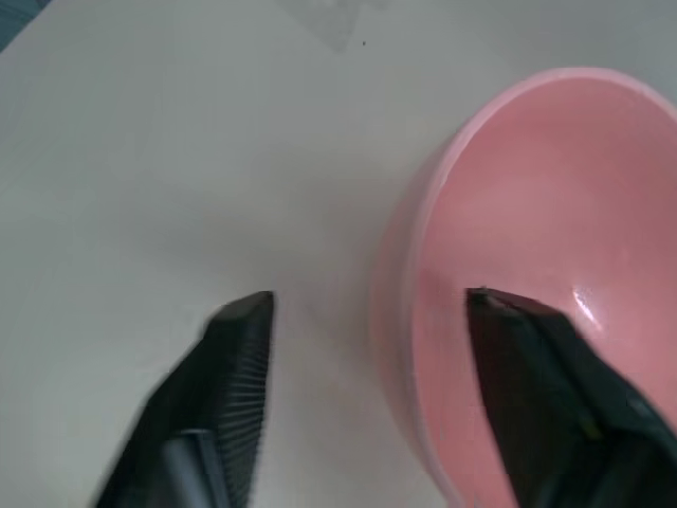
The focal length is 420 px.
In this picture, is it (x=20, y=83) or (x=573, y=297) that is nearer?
(x=20, y=83)

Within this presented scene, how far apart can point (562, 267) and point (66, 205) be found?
0.542 ft

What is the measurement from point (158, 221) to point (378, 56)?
0.326 ft

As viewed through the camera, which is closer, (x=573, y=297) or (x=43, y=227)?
(x=43, y=227)

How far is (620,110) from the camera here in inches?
4.31

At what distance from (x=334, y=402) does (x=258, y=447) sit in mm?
26

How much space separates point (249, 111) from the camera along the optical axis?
5.29 inches

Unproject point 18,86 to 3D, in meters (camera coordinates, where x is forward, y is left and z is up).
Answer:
(0.111, 0.085, 0.047)

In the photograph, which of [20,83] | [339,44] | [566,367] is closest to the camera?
[566,367]

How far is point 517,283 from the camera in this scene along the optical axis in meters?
0.146

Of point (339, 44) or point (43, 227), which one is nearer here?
point (43, 227)

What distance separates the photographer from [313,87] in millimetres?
143

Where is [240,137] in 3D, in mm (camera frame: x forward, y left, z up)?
(133, 30, 39)

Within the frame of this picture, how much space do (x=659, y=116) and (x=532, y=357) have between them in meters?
0.087

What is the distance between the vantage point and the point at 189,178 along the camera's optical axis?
0.126 meters

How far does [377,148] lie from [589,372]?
105mm

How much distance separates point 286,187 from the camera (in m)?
0.136

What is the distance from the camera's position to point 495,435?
0.085 meters

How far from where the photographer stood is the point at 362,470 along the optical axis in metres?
0.105

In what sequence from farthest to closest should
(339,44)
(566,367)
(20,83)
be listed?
(339,44)
(20,83)
(566,367)

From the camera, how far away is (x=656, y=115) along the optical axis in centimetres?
10.9

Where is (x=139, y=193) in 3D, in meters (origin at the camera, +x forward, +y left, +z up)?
(0.121, 0.057, 0.019)

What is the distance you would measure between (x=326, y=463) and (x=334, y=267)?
0.058 m
